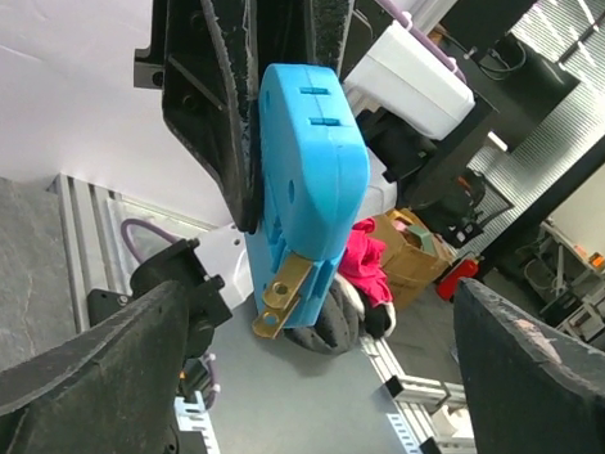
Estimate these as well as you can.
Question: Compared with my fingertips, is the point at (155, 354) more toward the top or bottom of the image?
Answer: bottom

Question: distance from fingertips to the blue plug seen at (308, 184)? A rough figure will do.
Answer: 4 centimetres

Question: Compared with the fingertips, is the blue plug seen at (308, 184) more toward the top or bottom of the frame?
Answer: top

